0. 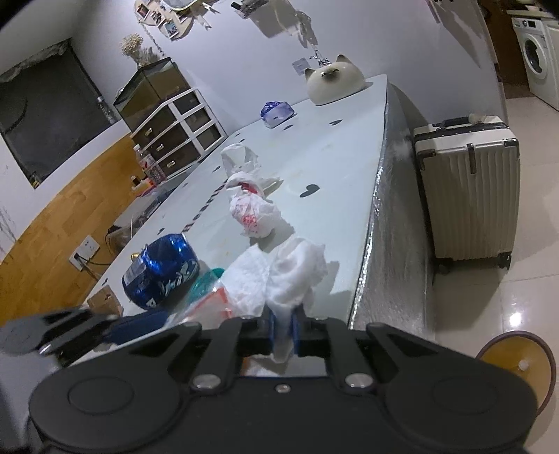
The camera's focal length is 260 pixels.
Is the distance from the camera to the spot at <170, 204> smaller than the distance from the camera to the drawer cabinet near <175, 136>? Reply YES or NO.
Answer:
YES
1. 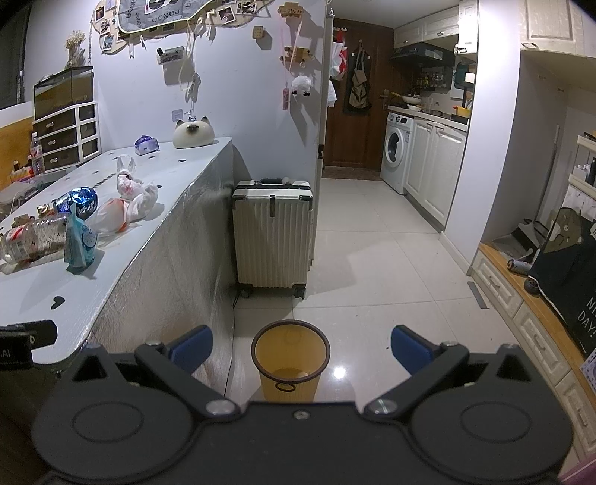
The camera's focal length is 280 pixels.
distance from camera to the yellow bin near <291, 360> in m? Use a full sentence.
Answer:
From the viewpoint of this photo, the yellow bin near <291, 360> is 1.003 meters away.
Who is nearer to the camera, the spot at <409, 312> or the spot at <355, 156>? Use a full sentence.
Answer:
When the spot at <409, 312> and the spot at <355, 156> are compared by distance to the camera, the closer is the spot at <409, 312>.
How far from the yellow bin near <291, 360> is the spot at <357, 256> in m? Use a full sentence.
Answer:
The estimated distance from the yellow bin near <291, 360> to the spot at <357, 256> is 0.952 meters.
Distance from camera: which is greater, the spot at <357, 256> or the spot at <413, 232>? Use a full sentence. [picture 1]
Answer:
For the spot at <357, 256> versus the spot at <413, 232>, the deeper object is the spot at <413, 232>.
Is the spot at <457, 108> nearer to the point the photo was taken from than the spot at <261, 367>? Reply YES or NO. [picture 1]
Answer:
NO
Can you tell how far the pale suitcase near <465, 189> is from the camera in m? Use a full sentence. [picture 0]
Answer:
The pale suitcase near <465, 189> has a depth from the camera of 0.650 meters.
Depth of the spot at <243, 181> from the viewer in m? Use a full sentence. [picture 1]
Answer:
The camera sees the spot at <243, 181> at a depth of 1.252 meters.
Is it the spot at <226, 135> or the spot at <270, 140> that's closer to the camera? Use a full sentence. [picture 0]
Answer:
Of the spot at <226, 135> and the spot at <270, 140>, the camera is closer to the spot at <270, 140>.
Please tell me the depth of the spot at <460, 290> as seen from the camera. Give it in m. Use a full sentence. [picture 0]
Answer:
Looking through the camera, the spot at <460, 290> is about 0.828 meters away.
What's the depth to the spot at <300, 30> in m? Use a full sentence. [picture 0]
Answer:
The spot at <300, 30> appears at a camera distance of 0.672 meters.
